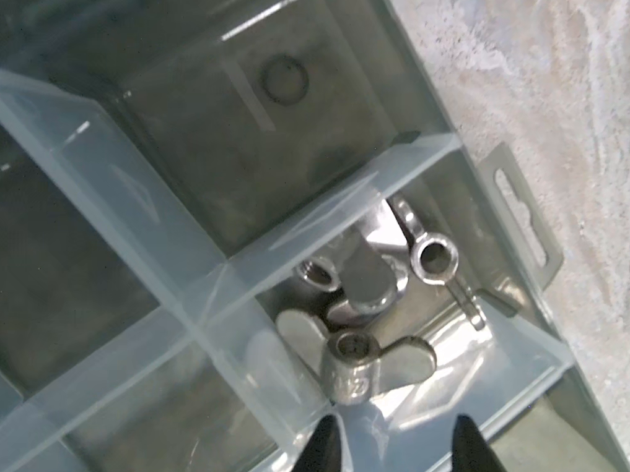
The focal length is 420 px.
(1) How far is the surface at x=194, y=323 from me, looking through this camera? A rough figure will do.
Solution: 4 in
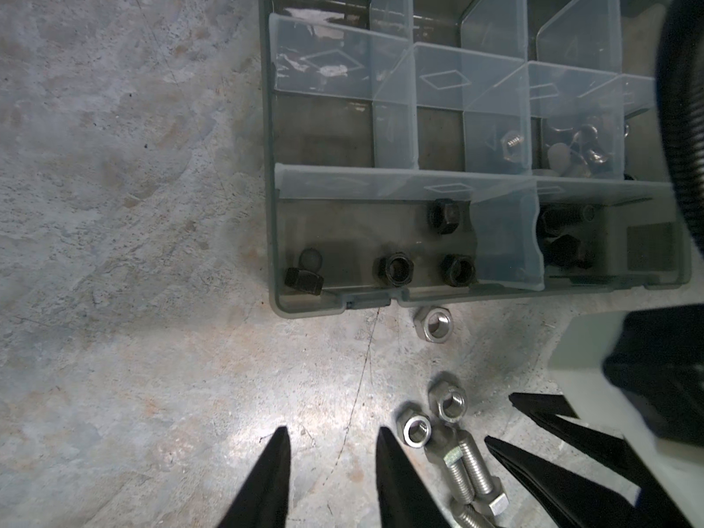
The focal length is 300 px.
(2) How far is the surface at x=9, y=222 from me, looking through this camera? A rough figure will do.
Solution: 6 in
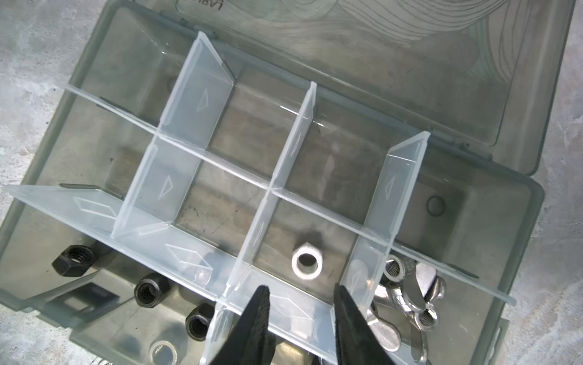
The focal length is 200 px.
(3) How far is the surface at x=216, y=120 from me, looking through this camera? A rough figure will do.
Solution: 7 in
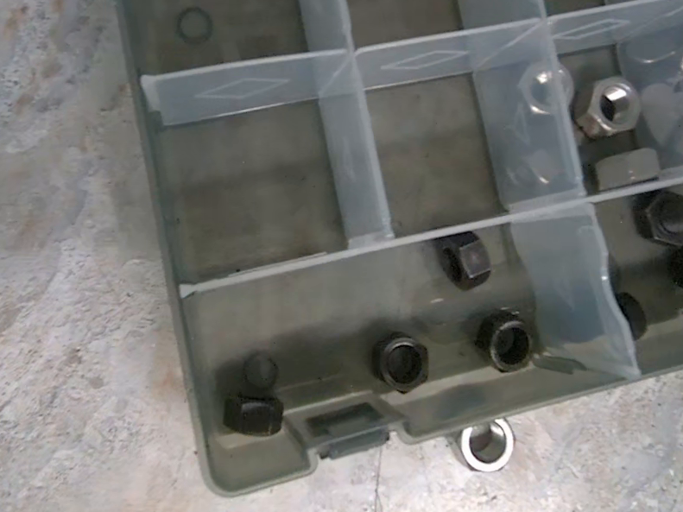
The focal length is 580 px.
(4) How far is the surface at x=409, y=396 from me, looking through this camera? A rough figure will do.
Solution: 10 in
